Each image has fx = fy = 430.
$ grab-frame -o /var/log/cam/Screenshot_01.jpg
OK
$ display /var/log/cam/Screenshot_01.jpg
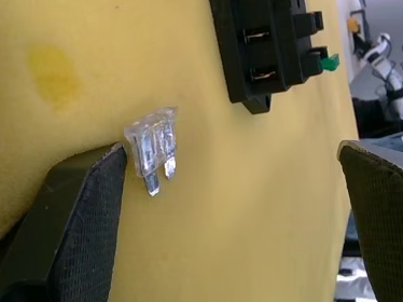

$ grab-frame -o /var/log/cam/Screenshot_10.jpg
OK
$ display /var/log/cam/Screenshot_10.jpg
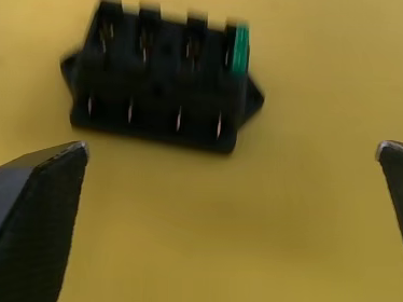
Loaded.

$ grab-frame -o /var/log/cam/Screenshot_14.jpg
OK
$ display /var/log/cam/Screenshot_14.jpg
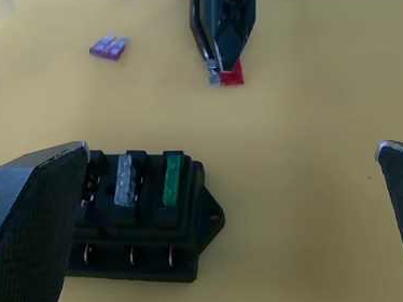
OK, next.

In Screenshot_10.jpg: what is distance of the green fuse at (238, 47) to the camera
0.151 m.
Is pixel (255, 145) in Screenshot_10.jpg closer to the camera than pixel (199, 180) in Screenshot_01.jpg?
No.
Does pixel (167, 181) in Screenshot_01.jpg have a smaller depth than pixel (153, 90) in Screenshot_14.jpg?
Yes.
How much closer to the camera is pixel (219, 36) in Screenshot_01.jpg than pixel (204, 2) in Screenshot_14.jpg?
0.056 m.
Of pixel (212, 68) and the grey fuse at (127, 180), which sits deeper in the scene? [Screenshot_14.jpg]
Pixel (212, 68).
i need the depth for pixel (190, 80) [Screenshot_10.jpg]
0.149 m.
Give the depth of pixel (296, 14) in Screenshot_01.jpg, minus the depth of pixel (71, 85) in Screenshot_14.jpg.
-0.087 m.
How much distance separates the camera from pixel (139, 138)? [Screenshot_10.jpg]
0.163 m.
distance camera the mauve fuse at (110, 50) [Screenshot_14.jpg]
0.241 m.
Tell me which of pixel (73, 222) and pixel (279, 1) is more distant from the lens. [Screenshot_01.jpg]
Pixel (279, 1).
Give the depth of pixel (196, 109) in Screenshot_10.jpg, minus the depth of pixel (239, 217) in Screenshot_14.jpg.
-0.029 m.
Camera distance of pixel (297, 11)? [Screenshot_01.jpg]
0.155 m.
